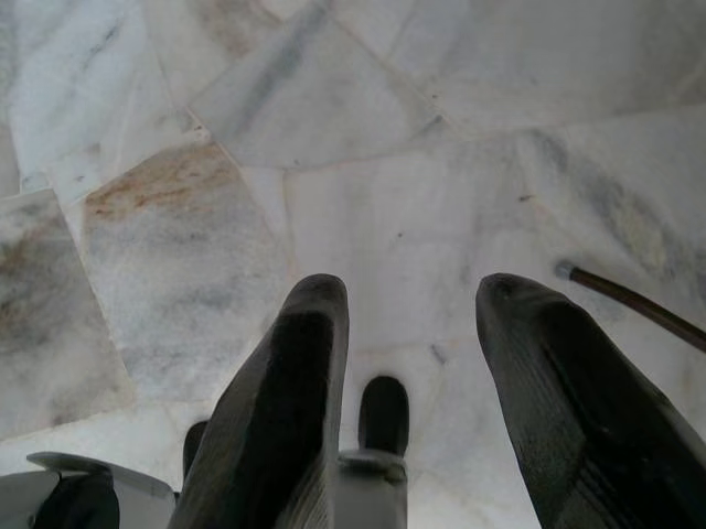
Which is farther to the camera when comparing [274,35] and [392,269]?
[274,35]

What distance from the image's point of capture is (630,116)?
752 mm

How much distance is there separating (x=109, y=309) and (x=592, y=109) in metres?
0.893

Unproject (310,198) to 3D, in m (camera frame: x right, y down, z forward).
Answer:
(-0.072, -0.106, 0.752)

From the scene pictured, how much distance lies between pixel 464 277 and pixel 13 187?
0.844m

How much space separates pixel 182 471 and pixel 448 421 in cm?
41.2

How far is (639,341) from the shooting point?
25.58 inches

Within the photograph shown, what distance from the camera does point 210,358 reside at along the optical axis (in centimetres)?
71.1

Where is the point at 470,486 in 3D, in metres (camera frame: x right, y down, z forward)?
(0.168, 0.322, 0.633)

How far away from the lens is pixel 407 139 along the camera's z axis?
2.480ft

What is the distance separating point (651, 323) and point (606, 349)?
718 mm

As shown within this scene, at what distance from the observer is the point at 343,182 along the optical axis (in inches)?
29.60

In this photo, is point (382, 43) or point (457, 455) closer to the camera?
point (457, 455)

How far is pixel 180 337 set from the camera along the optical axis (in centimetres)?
72.5

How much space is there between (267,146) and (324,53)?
205 millimetres

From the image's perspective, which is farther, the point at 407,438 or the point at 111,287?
the point at 111,287

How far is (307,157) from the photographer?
2.522 feet

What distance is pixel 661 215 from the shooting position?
0.692 meters

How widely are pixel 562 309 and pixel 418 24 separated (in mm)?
855

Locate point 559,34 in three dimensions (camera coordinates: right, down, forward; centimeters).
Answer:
(37.9, -41.7, 80.8)

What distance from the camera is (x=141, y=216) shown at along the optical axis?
0.784 metres
